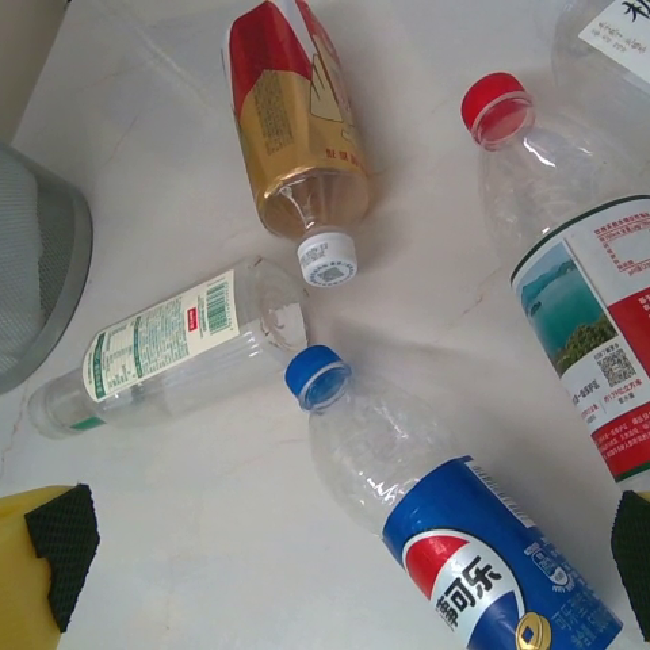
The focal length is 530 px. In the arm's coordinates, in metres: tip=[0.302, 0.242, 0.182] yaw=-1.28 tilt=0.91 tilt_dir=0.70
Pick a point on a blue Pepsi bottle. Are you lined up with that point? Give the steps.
Blue Pepsi bottle: at (477, 555)
Spot straight below the gripper: (497, 516)
Gap right in the picture ≈ -0.006 m
Gap up in the picture ≈ -0.014 m
Picture right, in the arm's axes = (cos(yaw), sin(yaw)) = (cos(-1.28), sin(-1.28)) = (0.287, -0.958)
Picture up, in the arm's axes = (-sin(yaw), cos(yaw)) = (0.958, 0.287)
Move = gap right × picture right + gap up × picture up = -0.006 × (0.287, -0.958) + (-0.014) × (0.958, 0.287) = (-0.015, 0.002) m
Target = tip + move = (0.302, 0.242) + (-0.015, 0.002) = (0.287, 0.244) m
Length of the move = √((-0.015)² + 0.002²) = 0.015 m
Lined up (within 0.02 m)? 0.015 < 0.02, so yes
